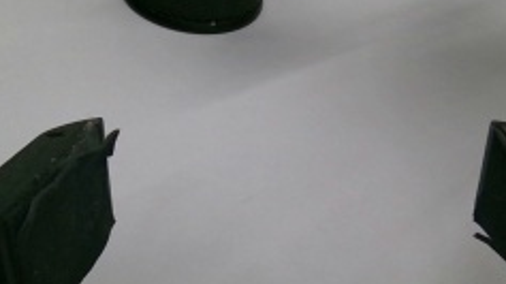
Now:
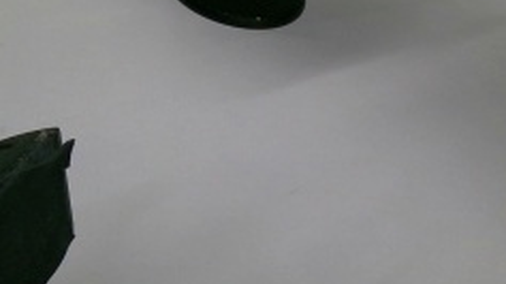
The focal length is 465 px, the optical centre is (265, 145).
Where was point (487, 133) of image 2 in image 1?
[449, 122]
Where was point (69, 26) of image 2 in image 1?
[19, 44]
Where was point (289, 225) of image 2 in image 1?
[249, 231]
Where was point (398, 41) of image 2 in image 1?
[358, 35]
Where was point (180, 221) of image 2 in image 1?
[137, 235]
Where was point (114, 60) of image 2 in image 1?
[66, 76]
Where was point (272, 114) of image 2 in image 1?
[230, 119]
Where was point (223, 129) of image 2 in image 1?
[180, 138]
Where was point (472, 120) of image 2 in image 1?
[434, 110]
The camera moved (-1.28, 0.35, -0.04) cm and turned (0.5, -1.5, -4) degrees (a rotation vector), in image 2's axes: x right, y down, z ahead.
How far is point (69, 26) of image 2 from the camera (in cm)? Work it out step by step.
Same point in image 1: (19, 44)
Lens distortion: small
Without the rotation = (19, 44) rotated by (-0.5, 1.5, 4) degrees = (42, 33)
Parallax in x = 42 - 69 = -27 px
Pixels from centre = 42 - 265 = -223 px
Depth = (focal length * move right - pixels from centre * move ahead) / parallax = (465 * (-1.28) - (-223) * (-0.04)) / (-27) = (-595.2 - 8.92) / (-27) = -604.12 / (-27) = 22.4 cm
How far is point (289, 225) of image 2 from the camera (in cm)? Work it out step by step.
Same point in image 1: (249, 231)
Lens distortion: small
Without the rotation = (249, 231) rotated by (-0.5, 1.5, 4) degrees = (255, 234)
Parallax in x = 255 - 289 = -34 px
Pixels from centre = 255 - 265 = -10 px
Depth = (focal length * move right - pixels from centre * move ahead) / parallax = (465 * (-1.28) - (-10) * (-0.04)) / (-34) = (-595.2 - 0.4) / (-34) = -595.6 / (-34) = 17.5 cm
